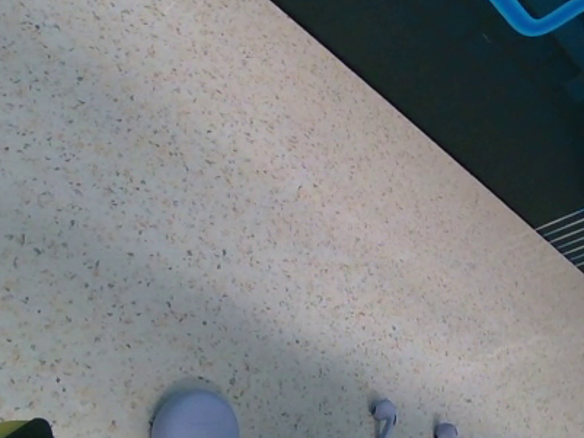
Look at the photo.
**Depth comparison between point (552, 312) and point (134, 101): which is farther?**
That would be point (552, 312).

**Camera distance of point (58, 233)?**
30.8 cm, roughly.

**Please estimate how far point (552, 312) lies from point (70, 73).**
Best guess: 59.8 cm.

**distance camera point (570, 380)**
64.4 cm from the camera.

